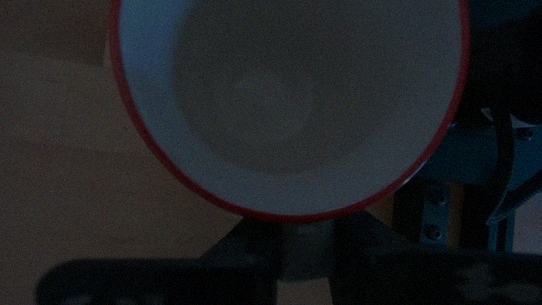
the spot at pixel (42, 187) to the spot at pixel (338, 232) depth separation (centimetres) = 7.0
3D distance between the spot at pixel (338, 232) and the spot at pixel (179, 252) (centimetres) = 11.5
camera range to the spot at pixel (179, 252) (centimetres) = 15.9
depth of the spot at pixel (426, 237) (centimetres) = 15.4
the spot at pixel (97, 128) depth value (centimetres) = 15.1
